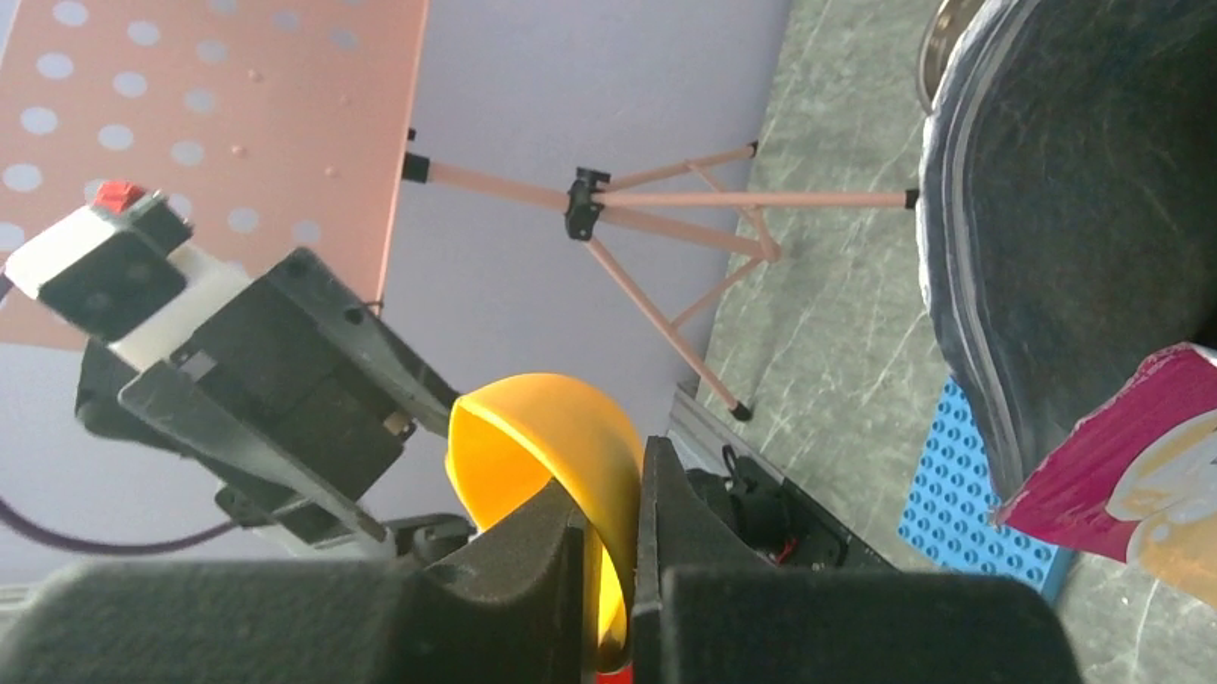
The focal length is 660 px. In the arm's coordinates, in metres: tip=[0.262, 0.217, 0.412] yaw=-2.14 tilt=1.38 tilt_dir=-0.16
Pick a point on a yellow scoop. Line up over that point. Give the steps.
Yellow scoop: at (541, 430)
Where the gripper would land: (628, 442)
Error right in the image ≈ 0.027 m (as if seen from straight overhead; perspective puts the point's pixel left of the landing spot)
Error up in the image ≈ -0.004 m
Image right, in the arm's axes = (cos(yaw), sin(yaw)) = (cos(-2.14), sin(-2.14)) = (-0.539, -0.842)
Image up, in the arm's axes = (-sin(yaw), cos(yaw)) = (0.842, -0.539)
Move = error right × image right + error up × image up = 0.027 × (-0.539, -0.842) + (-0.004) × (0.842, -0.539) = (-0.018, -0.021) m
Target = tip + move = (0.262, 0.217) + (-0.018, -0.021) = (0.244, 0.196) m
Distance to move = √((-0.018)² + (-0.021)²) = 0.028 m
Already lined up (within 0.02 m)? 0.028 ≥ 0.02, so no
